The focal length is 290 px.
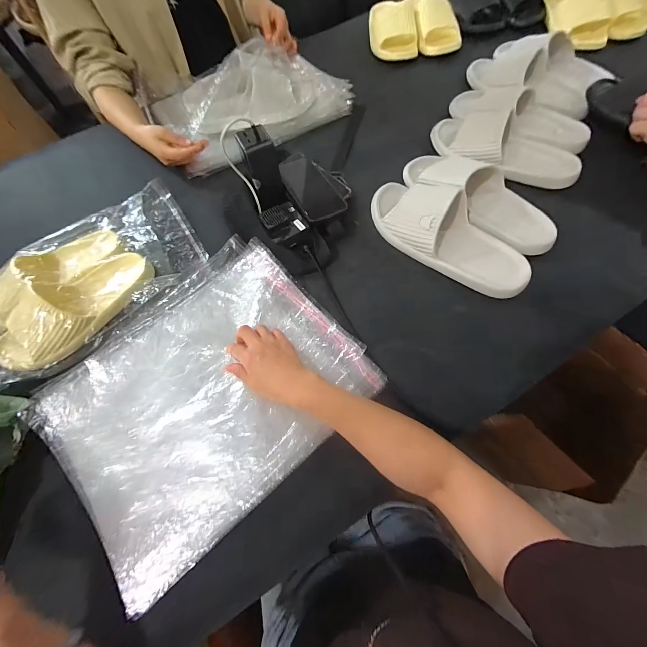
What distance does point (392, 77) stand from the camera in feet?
2.208

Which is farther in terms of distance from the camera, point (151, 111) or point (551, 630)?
point (151, 111)

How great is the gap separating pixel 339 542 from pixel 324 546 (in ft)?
0.100

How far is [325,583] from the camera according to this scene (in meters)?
0.497

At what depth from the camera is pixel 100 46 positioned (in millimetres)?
686

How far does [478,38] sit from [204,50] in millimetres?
737

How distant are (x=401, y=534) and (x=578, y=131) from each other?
818mm

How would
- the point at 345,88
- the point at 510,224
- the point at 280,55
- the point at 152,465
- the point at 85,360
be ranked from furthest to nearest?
the point at 280,55 > the point at 345,88 > the point at 510,224 > the point at 85,360 > the point at 152,465

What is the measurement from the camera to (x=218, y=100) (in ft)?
2.158

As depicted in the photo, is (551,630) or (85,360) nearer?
(551,630)

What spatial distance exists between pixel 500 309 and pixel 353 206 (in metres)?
0.313

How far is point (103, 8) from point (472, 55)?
89.0cm

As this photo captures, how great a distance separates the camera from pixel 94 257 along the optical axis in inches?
20.27

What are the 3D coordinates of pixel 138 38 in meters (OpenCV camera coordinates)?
(-0.457, -0.704, 0.716)

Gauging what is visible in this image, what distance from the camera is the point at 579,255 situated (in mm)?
475

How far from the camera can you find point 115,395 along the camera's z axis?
16.72 inches

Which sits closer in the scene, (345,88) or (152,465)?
(152,465)

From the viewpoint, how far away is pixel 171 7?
2.362 ft

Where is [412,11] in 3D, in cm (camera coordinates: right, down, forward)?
(22.6, -79.7, 74.1)

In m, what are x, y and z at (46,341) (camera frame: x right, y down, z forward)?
(-0.432, 0.028, 0.450)

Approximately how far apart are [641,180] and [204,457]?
2.772 ft

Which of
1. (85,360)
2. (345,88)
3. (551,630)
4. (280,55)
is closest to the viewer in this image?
(551,630)

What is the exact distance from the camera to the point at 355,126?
26.11 inches
